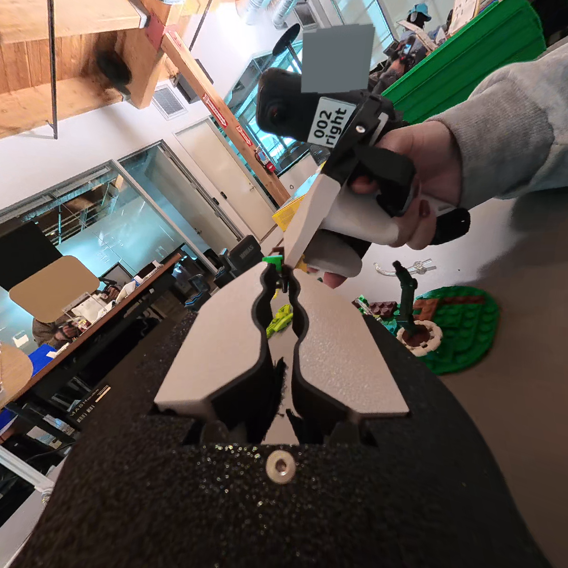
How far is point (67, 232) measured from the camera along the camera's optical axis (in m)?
3.326

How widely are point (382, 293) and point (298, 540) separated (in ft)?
0.781

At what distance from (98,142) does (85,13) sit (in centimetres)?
140.5

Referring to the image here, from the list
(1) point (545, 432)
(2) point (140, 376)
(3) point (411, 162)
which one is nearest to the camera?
(2) point (140, 376)

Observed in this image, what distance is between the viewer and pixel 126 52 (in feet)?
11.637

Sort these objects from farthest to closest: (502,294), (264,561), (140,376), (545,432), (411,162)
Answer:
(502,294) → (411,162) → (545,432) → (140,376) → (264,561)

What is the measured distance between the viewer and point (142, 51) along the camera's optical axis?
3.437 m

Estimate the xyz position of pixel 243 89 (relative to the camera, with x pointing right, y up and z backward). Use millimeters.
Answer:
(-800, 3753, -5019)

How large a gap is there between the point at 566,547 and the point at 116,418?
0.489 ft

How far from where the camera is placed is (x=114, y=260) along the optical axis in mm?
3523

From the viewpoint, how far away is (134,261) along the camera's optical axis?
146.50 inches

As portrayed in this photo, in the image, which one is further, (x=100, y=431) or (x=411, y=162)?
(x=411, y=162)

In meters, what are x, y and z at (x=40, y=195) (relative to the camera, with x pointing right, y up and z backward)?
(-3.009, 1.089, -3.103)

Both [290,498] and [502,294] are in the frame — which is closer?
[290,498]

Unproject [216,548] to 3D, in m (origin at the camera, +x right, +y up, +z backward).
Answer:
(-0.011, -0.041, -0.038)

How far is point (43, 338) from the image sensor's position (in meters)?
1.610

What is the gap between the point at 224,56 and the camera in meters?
4.301

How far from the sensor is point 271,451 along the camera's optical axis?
5.1 centimetres

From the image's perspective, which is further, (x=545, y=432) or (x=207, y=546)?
(x=545, y=432)

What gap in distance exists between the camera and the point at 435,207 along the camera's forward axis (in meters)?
0.193

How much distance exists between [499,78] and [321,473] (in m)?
0.279

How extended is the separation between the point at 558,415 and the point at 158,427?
16.0 cm
